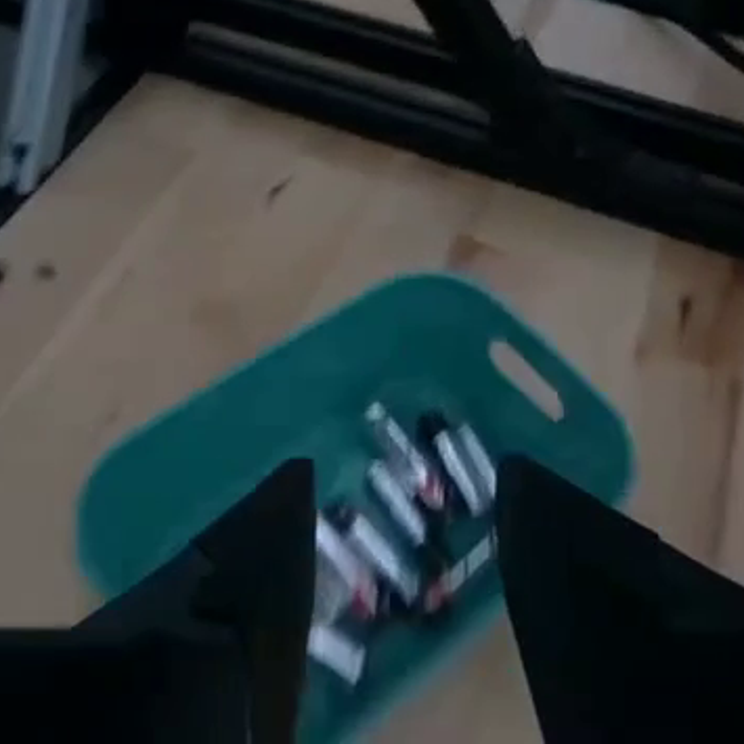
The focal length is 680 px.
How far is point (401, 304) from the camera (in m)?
0.23
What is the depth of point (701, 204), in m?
0.31
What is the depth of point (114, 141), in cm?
34.1
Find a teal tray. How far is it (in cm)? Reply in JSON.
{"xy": [395, 353], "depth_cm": 25.0}
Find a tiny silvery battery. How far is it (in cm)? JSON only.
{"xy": [418, 474], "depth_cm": 24.0}
